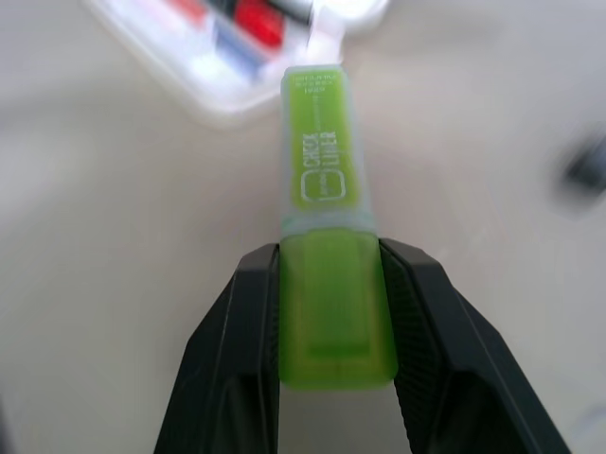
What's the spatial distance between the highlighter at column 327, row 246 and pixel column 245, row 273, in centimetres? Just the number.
2.2
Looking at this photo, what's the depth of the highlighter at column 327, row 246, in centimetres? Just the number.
8.7
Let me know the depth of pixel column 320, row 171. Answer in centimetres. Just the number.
10.1
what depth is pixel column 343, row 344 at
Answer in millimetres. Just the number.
75
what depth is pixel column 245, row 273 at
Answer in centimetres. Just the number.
7.4
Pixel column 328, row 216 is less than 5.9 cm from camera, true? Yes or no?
No
